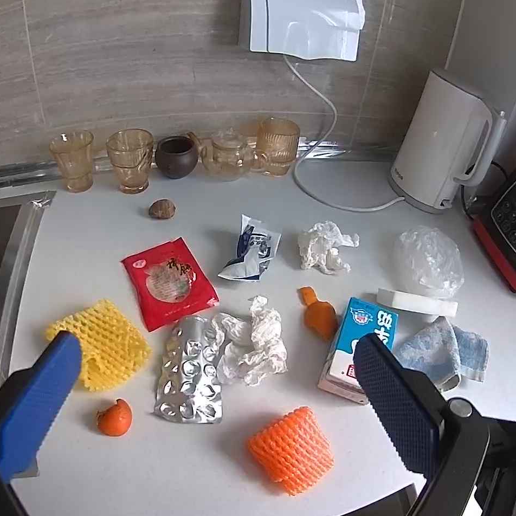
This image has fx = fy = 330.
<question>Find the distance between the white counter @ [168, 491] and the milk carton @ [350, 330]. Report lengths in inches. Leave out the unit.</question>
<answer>9.7</answer>
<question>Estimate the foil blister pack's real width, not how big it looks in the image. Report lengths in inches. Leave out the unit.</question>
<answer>2.3</answer>
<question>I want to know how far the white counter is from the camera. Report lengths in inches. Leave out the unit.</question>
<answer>9.7</answer>
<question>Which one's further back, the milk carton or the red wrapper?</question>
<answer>red wrapper</answer>
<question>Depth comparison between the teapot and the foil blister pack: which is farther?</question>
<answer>teapot</answer>
